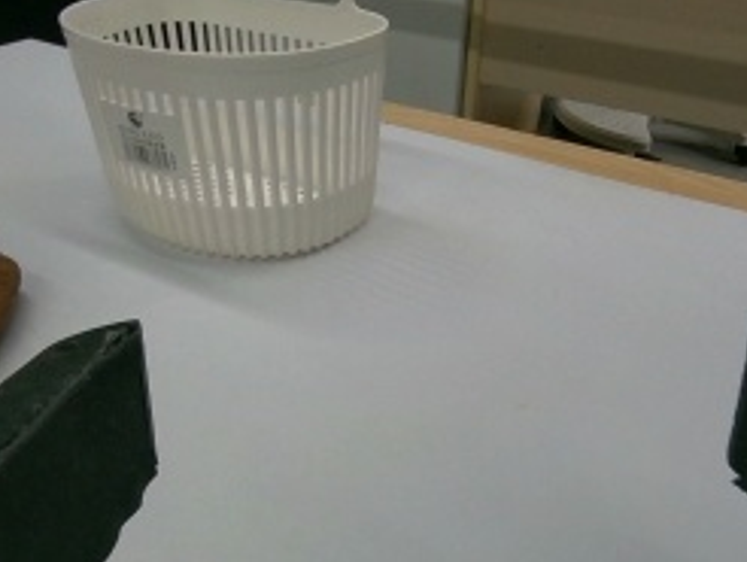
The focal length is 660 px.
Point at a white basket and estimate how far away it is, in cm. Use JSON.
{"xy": [232, 77], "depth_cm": 26.7}
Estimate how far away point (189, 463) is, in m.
0.22
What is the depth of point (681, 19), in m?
1.24
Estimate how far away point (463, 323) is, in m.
0.29
